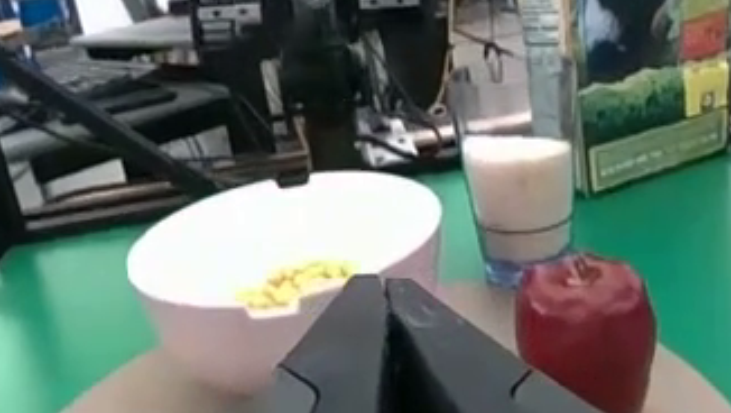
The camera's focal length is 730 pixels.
need distance point (317, 198) to point (575, 409)
Give it in cm.
44.4 centimeters.
need distance point (615, 84) to point (593, 122)
Give it in cm.
3.7 centimeters.
Tell me the distance from the viewpoint to point (88, 378). Give it in cm.
48.2 centimeters.
How far does point (615, 84) lie from the point of view of this shot (cm)?
62.4 centimeters.
